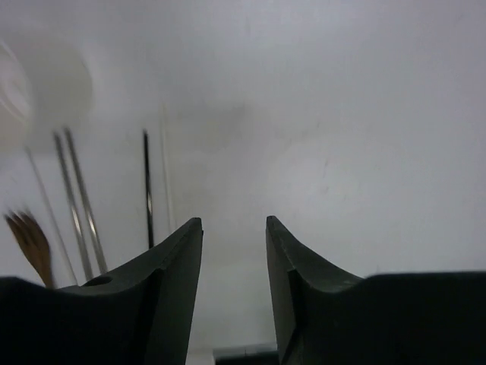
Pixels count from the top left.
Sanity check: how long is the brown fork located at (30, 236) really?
2.8 in
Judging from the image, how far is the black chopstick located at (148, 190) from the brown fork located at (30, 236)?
4.5 in
